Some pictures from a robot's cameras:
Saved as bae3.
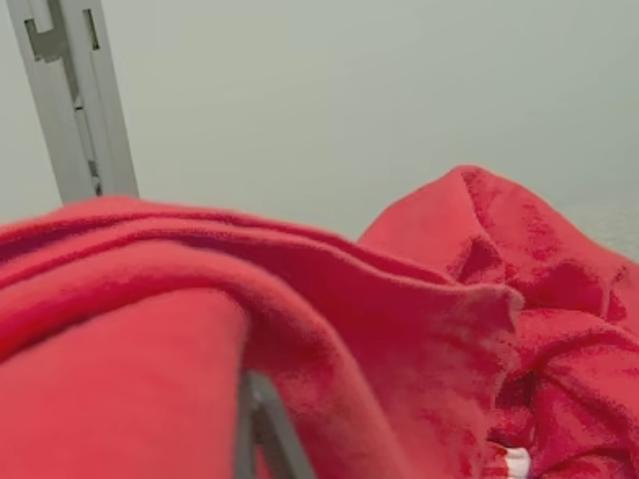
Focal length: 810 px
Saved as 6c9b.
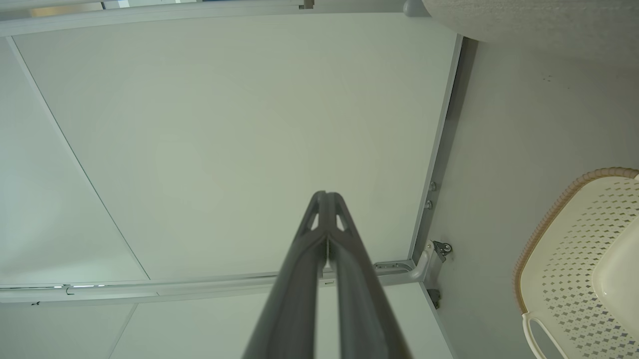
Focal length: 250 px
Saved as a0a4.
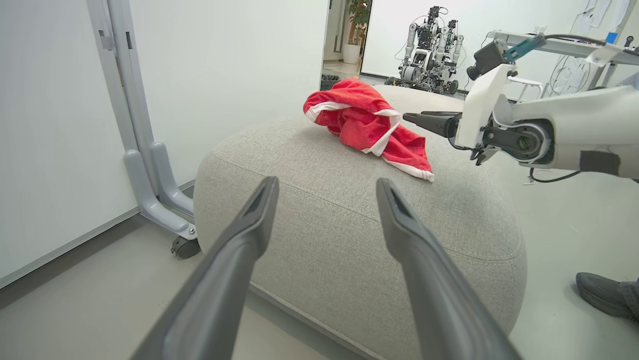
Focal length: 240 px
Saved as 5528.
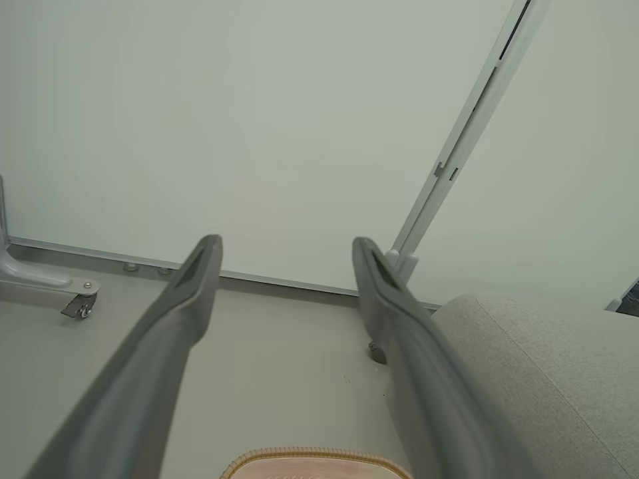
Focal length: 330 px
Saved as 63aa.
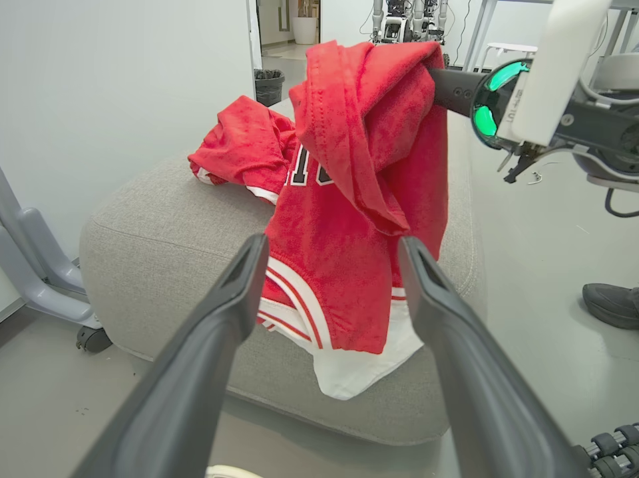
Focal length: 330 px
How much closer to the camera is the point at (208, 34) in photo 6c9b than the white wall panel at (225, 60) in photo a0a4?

0.144 meters

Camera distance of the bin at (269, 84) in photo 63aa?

1.424 meters

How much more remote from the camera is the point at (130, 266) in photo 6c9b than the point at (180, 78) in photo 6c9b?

0.384 meters

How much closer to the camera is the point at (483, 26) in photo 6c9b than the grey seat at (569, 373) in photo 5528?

0.233 meters

